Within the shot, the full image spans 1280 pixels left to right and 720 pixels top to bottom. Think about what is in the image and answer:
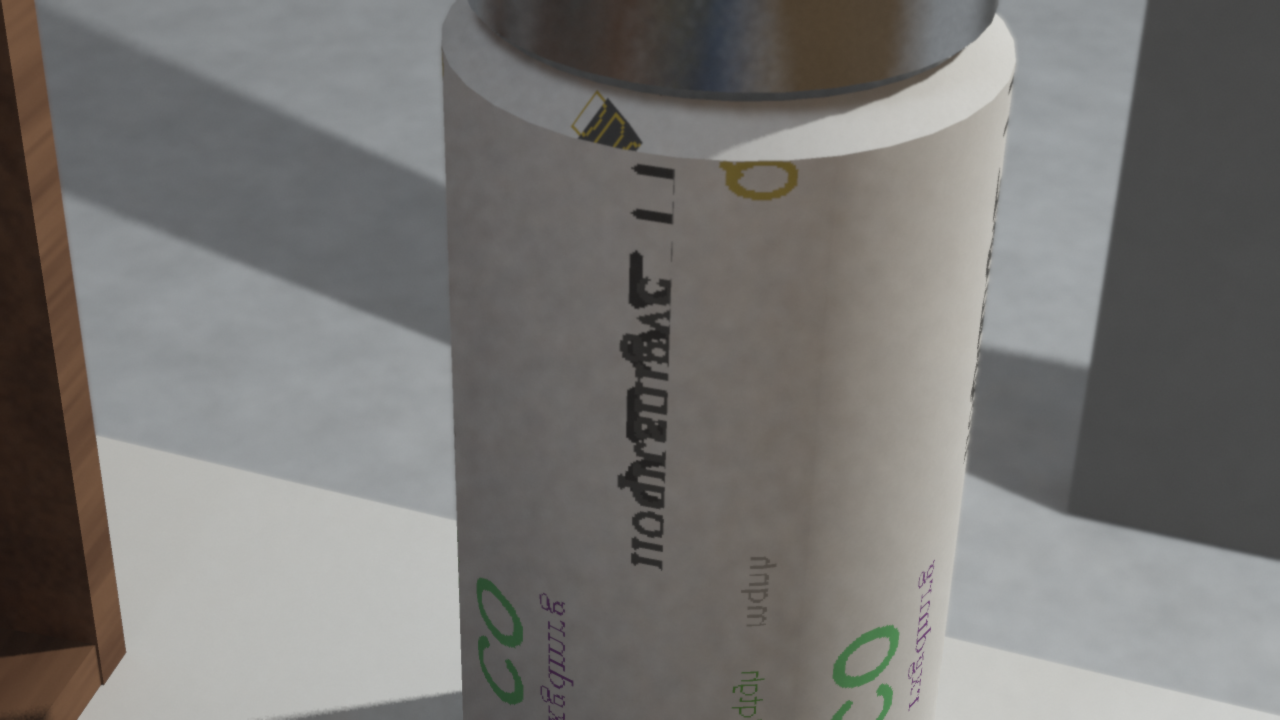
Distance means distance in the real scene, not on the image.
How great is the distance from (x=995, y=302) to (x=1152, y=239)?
1.445 ft

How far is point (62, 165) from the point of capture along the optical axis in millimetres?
2203

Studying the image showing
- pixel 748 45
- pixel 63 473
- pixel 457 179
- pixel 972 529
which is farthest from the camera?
pixel 972 529

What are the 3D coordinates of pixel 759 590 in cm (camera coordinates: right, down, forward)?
(1.5, 2.9, 26.8)

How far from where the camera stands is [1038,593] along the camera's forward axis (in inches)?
63.91

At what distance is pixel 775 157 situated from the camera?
23.6cm

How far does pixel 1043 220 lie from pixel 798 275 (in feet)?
6.37

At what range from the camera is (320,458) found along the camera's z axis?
69.22 inches

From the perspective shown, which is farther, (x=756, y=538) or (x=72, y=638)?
(x=72, y=638)

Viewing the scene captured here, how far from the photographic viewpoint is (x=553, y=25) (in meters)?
0.24

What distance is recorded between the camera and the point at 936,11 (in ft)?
0.78

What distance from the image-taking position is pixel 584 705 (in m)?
0.28

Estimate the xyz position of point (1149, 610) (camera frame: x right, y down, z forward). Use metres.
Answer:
(0.388, 0.191, 1.608)

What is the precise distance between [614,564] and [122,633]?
0.13 m

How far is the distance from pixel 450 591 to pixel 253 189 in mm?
1833

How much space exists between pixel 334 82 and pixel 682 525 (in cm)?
218.3

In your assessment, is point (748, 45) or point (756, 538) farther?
point (756, 538)

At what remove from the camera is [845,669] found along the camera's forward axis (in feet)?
0.92

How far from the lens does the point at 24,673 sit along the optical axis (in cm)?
34.7

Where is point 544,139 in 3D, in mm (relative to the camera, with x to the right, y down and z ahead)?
(-11, -25, 242)

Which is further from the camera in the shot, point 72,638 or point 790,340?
point 72,638

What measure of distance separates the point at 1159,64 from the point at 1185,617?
0.42 metres

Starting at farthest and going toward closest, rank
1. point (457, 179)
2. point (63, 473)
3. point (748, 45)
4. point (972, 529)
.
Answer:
point (972, 529) → point (63, 473) → point (457, 179) → point (748, 45)
